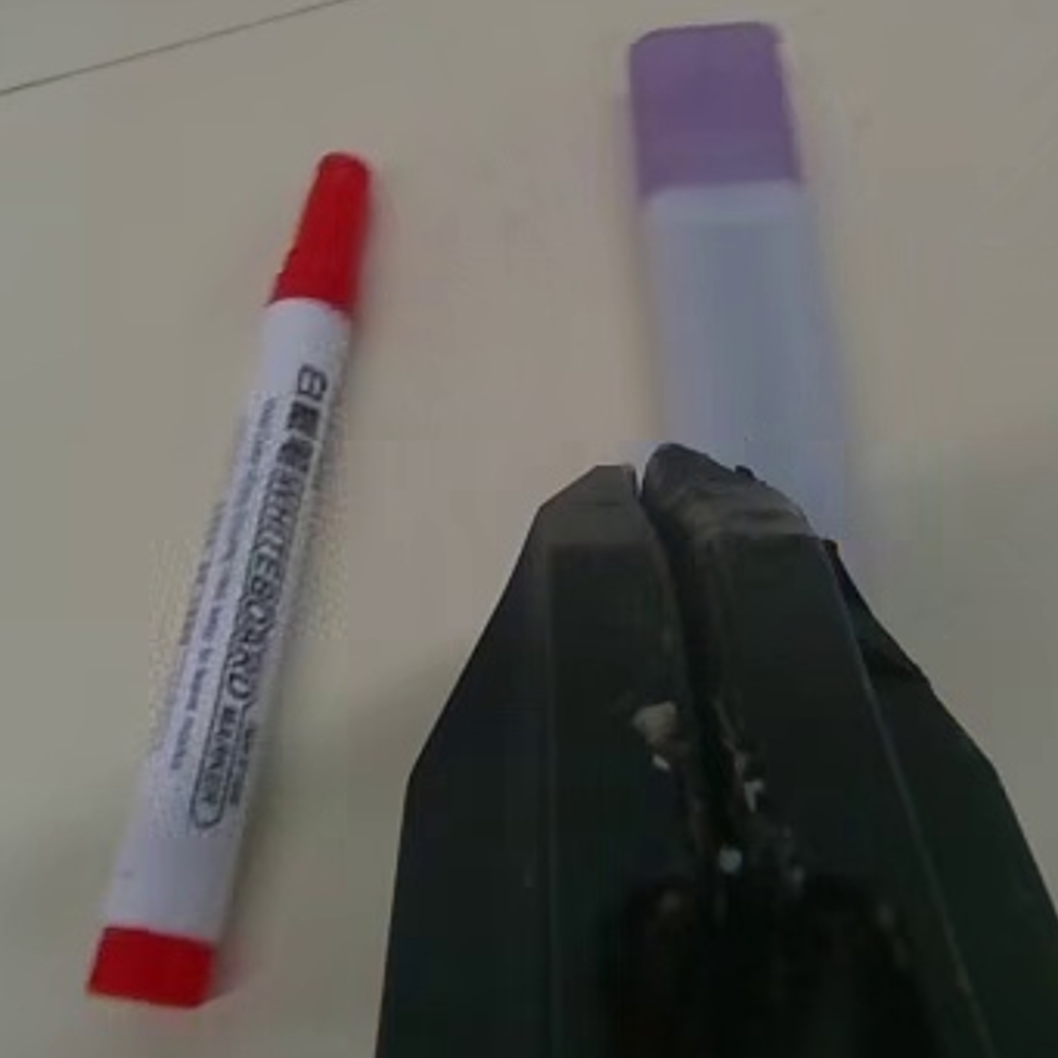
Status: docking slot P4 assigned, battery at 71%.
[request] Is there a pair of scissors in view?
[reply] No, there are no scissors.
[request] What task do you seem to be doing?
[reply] You seem to be handling or sorting stationery on a pale surface, though nothing is clearly gripped yet.
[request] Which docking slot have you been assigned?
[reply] The assigned docking slot is P4.
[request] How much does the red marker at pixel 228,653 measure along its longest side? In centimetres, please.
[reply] 13
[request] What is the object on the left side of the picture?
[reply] A red and white whiteboard marker
